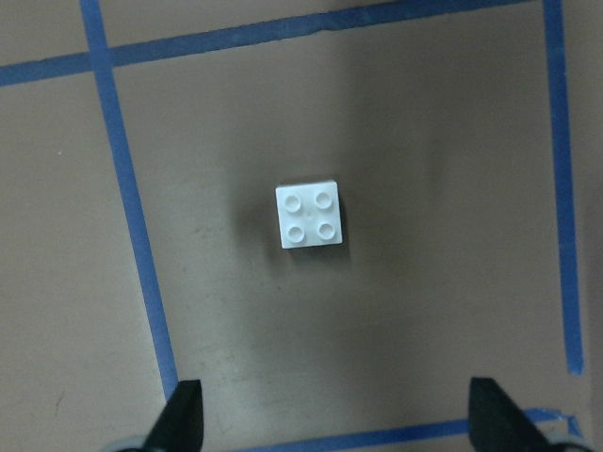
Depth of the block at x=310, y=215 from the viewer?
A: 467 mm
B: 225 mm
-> B
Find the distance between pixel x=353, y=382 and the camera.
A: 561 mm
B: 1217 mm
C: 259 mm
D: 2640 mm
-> C
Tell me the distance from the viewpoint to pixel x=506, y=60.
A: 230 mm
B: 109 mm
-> A
